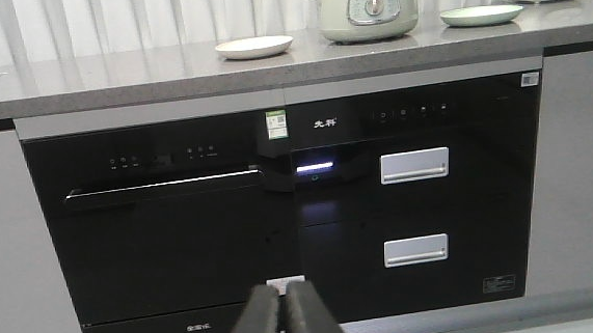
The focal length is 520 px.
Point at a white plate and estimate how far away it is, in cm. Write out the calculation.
Position in the image: (233, 52)
Edge pixels: (218, 52), (290, 43)
Apparent span = sqrt((290 - 218)^2 + (52 - 43)^2) = 73 px
Real span: about 17.1 cm
Depth = focal length * real span / apparent span = 520 * 17.1 / 73 = 121.8 cm
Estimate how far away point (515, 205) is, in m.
1.31
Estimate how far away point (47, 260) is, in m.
1.24
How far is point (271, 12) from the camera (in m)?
1.67
